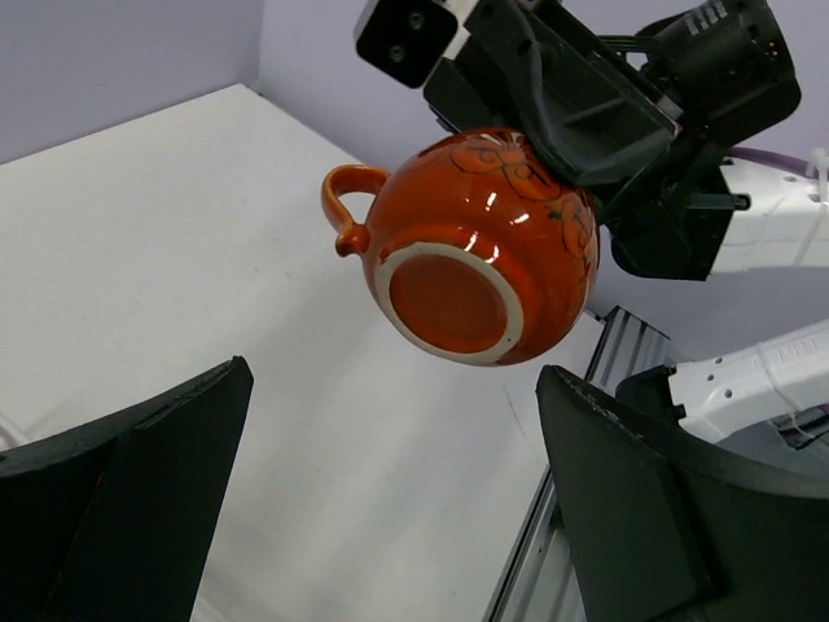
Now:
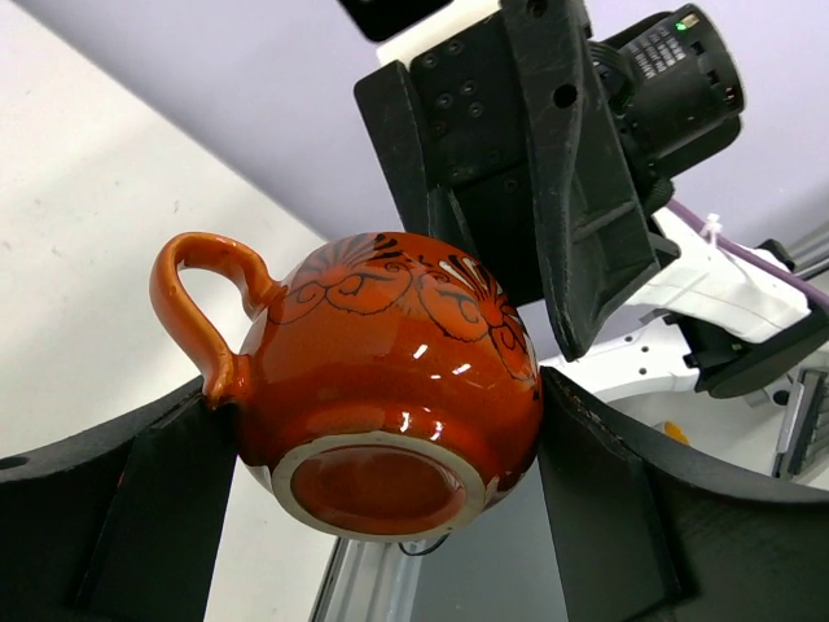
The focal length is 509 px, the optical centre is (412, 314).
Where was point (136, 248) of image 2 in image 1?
[346, 271]
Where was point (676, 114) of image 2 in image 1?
moved
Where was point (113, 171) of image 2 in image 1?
hidden
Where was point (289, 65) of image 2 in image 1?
hidden
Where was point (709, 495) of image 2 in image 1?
on the gripper
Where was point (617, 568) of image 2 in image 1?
on the gripper
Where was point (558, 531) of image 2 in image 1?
on the gripper
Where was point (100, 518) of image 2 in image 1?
on the gripper
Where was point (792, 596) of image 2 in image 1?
on the gripper
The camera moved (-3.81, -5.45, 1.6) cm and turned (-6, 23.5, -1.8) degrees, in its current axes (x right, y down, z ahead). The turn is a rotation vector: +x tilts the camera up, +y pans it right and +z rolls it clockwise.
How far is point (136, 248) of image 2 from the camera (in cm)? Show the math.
Match in image 1: (346, 271)
Lens distortion: small
With the camera's turn undone = (346, 271) rotated by (6, -23.5, 1.8) degrees = (107, 199)
Shift in y = 199 − 248 = -49 px
Pixels from centre = 199 − 314 = -115 px
Depth = (focal length × move down − pixels from centre × move ahead) / shift = (509 × (-5.45) − (-115) × 1.6) / (-49) = (-2774.05 − (-184)) / (-49) = -2590.05 / (-49) = 52.9 cm
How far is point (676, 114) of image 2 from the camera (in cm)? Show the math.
Match in image 1: it moved, so can't triangulate
Depth ≈ 22.1 cm
